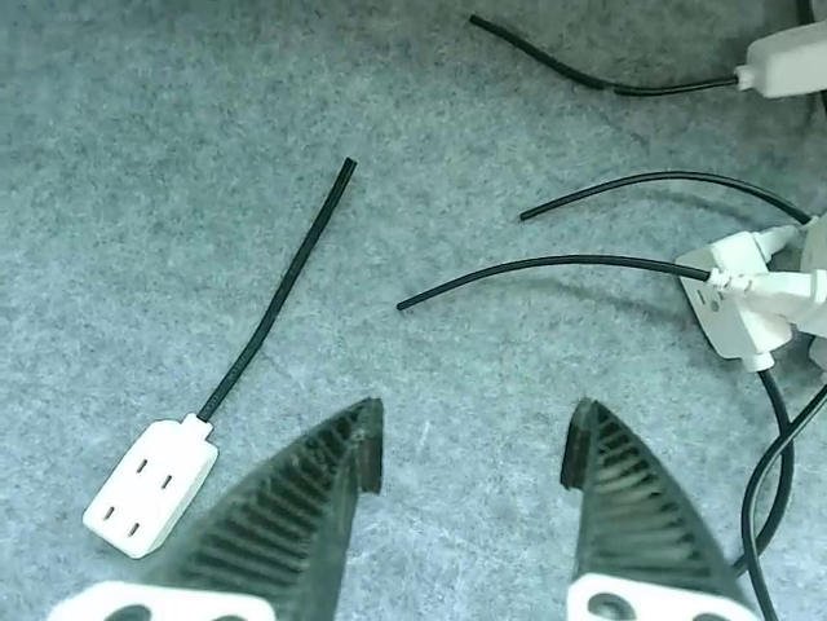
**Question:** How much jaw opening does the white plug @ x=159, y=475 require, in m?
**Answer:** 0.033m

